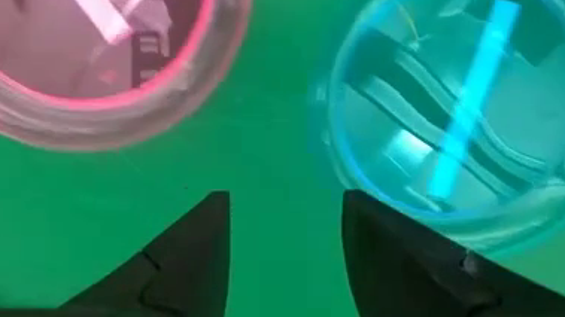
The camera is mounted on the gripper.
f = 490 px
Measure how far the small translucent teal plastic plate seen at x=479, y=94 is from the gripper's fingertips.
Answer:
176 mm
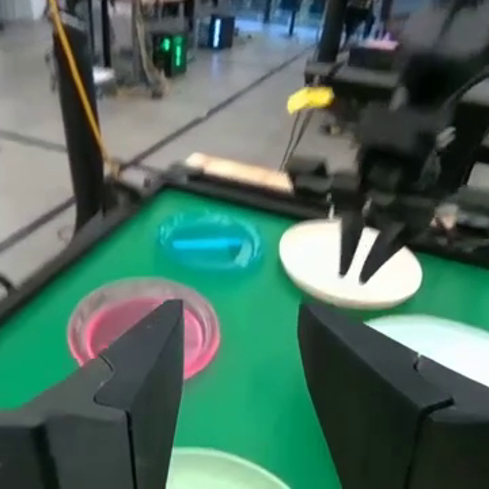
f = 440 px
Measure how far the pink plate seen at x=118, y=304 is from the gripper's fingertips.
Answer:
403 mm
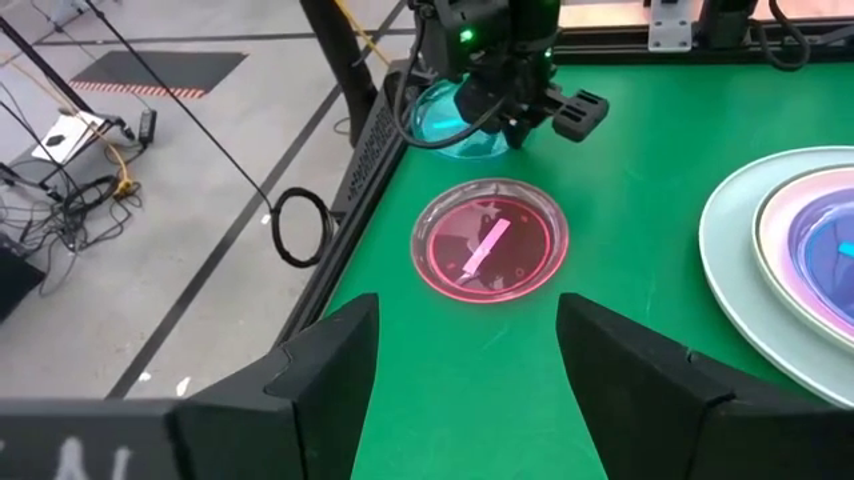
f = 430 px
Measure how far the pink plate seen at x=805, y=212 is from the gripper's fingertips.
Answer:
386 mm
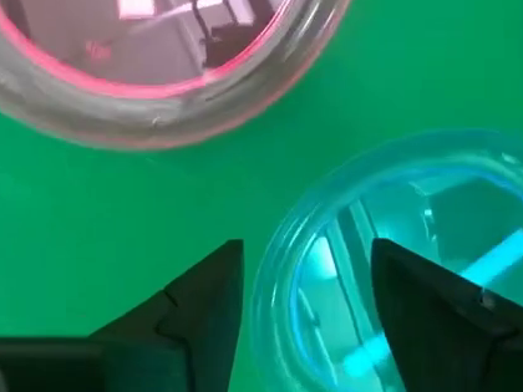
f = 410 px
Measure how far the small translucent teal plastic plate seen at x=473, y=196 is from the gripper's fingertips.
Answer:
105 mm
